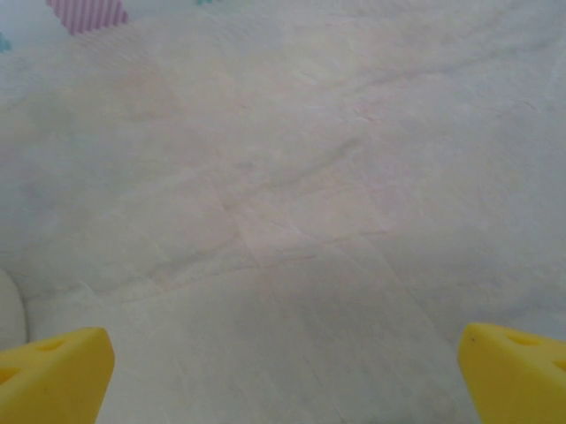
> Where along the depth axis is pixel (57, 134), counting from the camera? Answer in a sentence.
Pixel (57, 134) appears at a camera distance of 12.0 inches.
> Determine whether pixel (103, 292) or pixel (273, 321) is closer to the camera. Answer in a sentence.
Measured from the camera, the closer of pixel (103, 292) and pixel (273, 321) is pixel (273, 321).
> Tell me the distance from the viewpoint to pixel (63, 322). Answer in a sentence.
The camera sees pixel (63, 322) at a depth of 7.7 inches.
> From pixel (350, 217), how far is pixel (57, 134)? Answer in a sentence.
Between pixel (350, 217) and pixel (57, 134), the distance is 10.7 inches.
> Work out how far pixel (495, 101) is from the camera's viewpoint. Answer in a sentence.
Pixel (495, 101) is at a depth of 8.4 inches.
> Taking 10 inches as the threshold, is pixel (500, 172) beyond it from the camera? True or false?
False.
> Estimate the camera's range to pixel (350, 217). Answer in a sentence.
The range from the camera to pixel (350, 217) is 7.5 inches.
